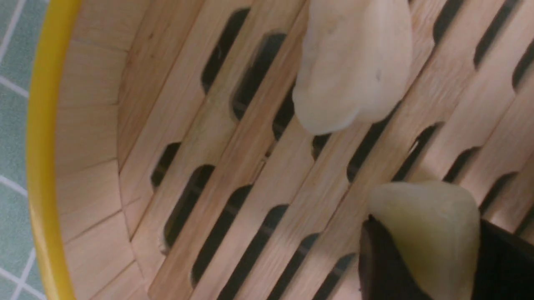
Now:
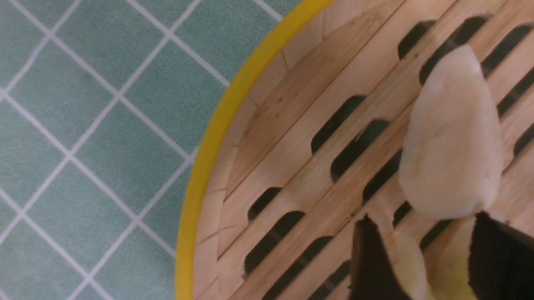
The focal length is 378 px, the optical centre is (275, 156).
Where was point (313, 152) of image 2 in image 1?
[206, 92]
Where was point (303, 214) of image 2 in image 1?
[212, 167]
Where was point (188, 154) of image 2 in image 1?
hidden
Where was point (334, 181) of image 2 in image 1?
[238, 120]
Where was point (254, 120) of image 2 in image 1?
[126, 69]
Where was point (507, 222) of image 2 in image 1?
[442, 122]
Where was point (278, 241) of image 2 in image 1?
[194, 202]
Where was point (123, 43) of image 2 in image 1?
out of view
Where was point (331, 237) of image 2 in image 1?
[250, 186]
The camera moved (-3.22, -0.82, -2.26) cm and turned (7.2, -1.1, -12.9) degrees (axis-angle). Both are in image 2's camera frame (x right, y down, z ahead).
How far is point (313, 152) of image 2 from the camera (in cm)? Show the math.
Same point in image 1: (206, 92)
Lens distortion: small
Corrected for the turn = (206, 92) rotated by (-7.2, 1.1, 12.9) degrees = (225, 127)
Disparity in x = 225 − 313 = -88 px
Pixels from centre = 225 − 275 = -50 px
Depth = (focal length × move right − pixels from centre × move ahead) / disparity = (378 × (-3.22) − (-50) × (-2.26)) / (-88) = (-1217.16 − 113) / (-88) = -1330.16 / (-88) = 15.1 cm
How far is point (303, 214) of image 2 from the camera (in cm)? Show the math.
Same point in image 1: (212, 167)
Lens distortion: small
Corrected for the turn = (212, 167) rotated by (-7.2, 1.1, 12.9) degrees = (213, 201)
Disparity in x = 213 − 303 = -90 px
Pixels from centre = 213 − 275 = -62 px
Depth = (focal length × move right − pixels from centre × move ahead) / disparity = (378 × (-3.22) − (-62) × (-2.26)) / (-90) = (-1217.16 − 140.12) / (-90) = -1357.28 / (-90) = 15.1 cm
